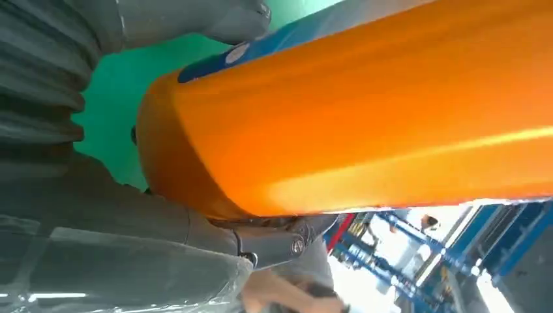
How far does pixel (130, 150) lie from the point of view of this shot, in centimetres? 27.2 cm
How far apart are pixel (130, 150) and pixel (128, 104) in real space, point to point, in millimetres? 51 mm
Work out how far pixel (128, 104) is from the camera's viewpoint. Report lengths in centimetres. 24.4 cm
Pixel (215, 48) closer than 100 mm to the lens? No
